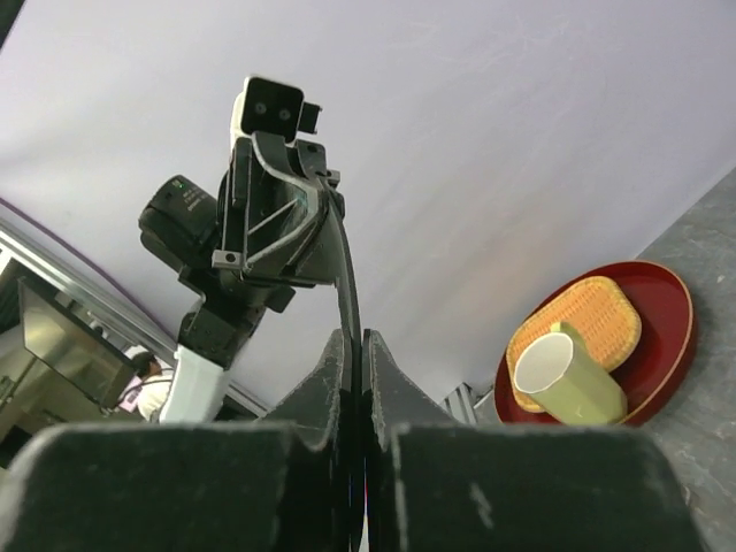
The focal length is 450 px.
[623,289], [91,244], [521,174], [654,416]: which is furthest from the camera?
[91,244]

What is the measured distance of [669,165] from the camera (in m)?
0.703

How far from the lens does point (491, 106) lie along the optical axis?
26.82 inches

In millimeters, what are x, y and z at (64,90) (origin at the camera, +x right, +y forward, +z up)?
(-457, 675, 283)

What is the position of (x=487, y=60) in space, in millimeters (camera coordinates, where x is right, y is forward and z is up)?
(179, 660, 320)

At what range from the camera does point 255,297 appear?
383 millimetres

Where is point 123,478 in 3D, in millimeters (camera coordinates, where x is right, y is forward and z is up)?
(-17, 32, -15)

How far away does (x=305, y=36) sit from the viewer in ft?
2.125

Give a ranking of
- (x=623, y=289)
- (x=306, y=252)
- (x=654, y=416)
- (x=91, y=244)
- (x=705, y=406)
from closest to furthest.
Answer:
(x=306, y=252) → (x=705, y=406) → (x=654, y=416) → (x=623, y=289) → (x=91, y=244)

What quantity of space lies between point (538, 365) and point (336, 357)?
1.543ft

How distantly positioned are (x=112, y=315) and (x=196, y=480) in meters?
0.872

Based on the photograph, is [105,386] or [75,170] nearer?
[75,170]

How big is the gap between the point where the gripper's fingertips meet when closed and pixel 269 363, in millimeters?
722

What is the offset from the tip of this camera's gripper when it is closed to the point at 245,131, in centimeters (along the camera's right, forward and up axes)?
(-8.6, 18.0, 12.7)

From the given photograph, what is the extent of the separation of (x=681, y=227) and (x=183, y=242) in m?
0.661

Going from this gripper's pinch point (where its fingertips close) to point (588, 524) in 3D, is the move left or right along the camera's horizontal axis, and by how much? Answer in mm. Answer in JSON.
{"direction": "right", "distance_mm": 17}

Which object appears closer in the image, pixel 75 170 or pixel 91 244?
pixel 75 170

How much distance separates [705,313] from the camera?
51.2cm

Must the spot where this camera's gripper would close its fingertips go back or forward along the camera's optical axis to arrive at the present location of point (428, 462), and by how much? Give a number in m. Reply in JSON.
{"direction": "back", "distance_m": 0.116}

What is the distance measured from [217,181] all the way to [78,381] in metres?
0.479

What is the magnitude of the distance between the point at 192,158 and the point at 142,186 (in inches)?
3.89

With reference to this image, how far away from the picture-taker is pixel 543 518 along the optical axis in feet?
0.100

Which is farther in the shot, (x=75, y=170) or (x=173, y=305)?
(x=173, y=305)

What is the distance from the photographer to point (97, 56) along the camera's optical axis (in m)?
0.657

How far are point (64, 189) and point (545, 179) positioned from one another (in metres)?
0.781

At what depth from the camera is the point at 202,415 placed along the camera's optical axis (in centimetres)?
48.8

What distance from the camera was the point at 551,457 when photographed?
0.033 m
